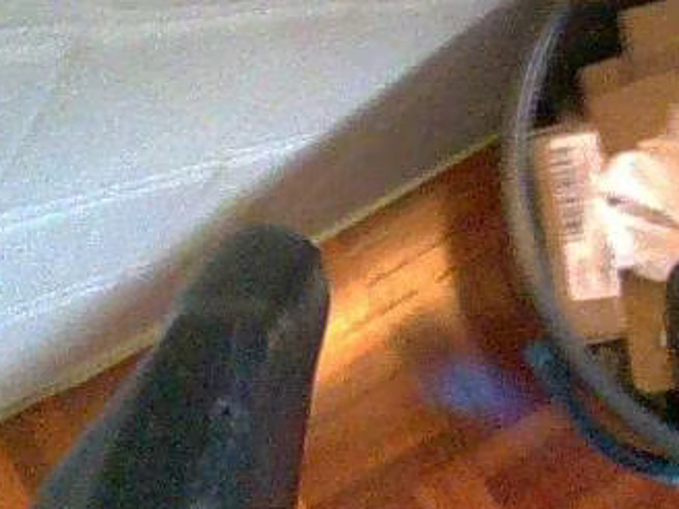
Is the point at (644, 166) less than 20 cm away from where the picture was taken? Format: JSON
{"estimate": false}

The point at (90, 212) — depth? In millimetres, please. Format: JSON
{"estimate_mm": 292}

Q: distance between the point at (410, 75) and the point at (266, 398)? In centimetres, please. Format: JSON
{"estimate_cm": 29.0}

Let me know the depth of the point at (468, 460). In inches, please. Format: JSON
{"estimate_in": 25.0}

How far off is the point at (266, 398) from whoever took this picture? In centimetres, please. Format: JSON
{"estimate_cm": 7.4}

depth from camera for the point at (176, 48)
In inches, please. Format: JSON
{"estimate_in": 8.8}

